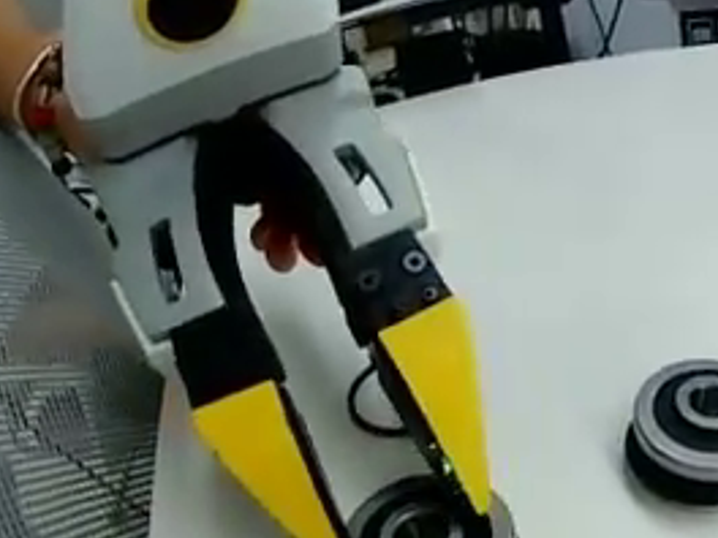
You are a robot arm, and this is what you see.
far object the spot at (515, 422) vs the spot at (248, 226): The spot at (248, 226).
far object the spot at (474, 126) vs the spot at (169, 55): The spot at (474, 126).
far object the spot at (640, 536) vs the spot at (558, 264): The spot at (558, 264).
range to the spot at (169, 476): 19 centimetres.
